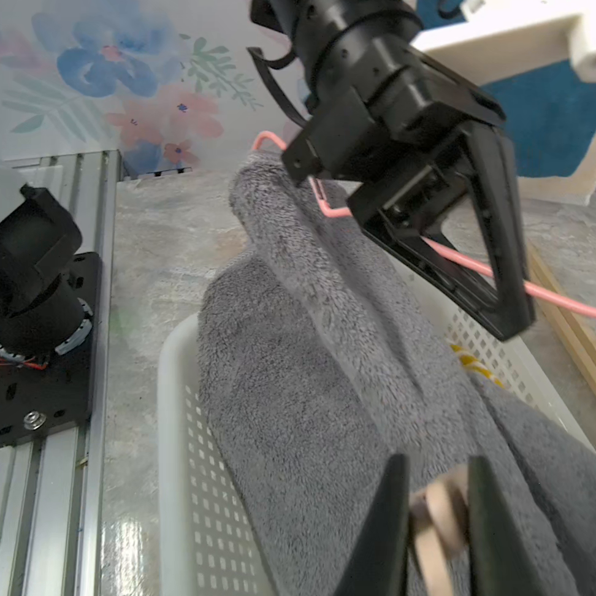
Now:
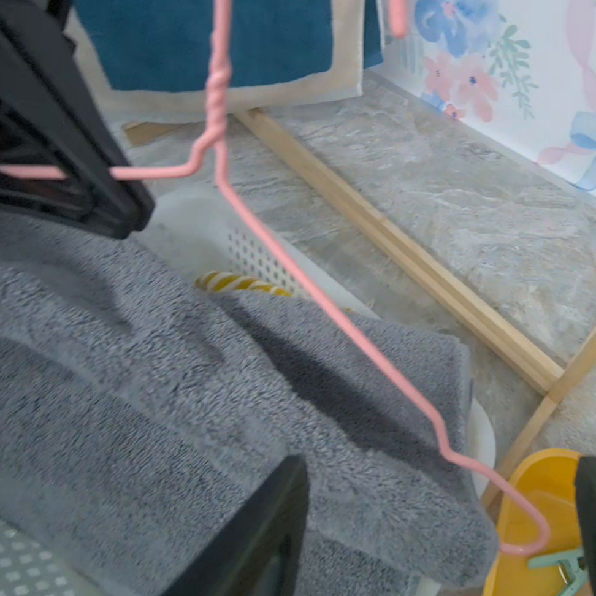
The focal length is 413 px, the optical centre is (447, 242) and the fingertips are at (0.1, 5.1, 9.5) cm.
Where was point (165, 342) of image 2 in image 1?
[448, 423]
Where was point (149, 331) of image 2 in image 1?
[441, 409]
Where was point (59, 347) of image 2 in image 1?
[374, 390]
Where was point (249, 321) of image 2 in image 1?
[495, 419]
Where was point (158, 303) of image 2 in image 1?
[443, 377]
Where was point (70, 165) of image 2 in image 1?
[501, 269]
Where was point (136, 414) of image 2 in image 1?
[382, 460]
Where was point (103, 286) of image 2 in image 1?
[396, 334]
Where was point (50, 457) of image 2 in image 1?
[309, 465]
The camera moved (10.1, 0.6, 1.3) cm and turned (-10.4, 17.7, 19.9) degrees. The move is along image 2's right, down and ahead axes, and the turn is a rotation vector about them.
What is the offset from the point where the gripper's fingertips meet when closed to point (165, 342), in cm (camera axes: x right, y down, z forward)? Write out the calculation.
In image 1: (448, 423)
Lens distortion: small
With the camera's turn undone = (448, 423) rotated by (10.4, -17.7, -19.9) degrees = (371, 355)
Disparity in x = 371 − 165 = 206 px
Pixels from centre = 371 − 447 = -76 px
Depth = (focal length × move right − pixels from centre × move ahead) / disparity = (413 × 10.1 − (-76) × 1.3) / 206 = (4171.3 − (-98.8)) / 206 = 4270.1 / 206 = 20.7 cm
Right of the camera ≈ -14.1 cm
Down from the camera ≈ 4.7 cm
Offset = (right, down, depth) − fingertips = (-14.1, 4.7, 20.7) − (0.1, 5.1, 9.5) = (-14.2, -0.4, 11.2) cm
If I closed now, would that point be between the fingertips? no
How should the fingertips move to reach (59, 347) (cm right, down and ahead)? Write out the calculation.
In image 1: (374, 390)
Lens distortion: small
With the camera's turn undone = (374, 390) rotated by (10.4, -17.7, -19.9) degrees = (287, 358)
Disparity in x = 287 − 59 = 228 px
Pixels from centre = 287 − 447 = -160 px
Depth = (focal length × move right − pixels from centre × move ahead) / disparity = (413 × 10.1 − (-160) × 1.3) / 228 = (4171.3 − (-208)) / 228 = 4379.3 / 228 = 19.2 cm
Right of the camera ≈ -18.1 cm
Down from the camera ≈ 4.6 cm
Offset = (right, down, depth) − fingertips = (-18.1, 4.6, 19.2) − (0.1, 5.1, 9.5) = (-18.2, -0.5, 9.7) cm
If I closed now, would that point be between the fingertips? no
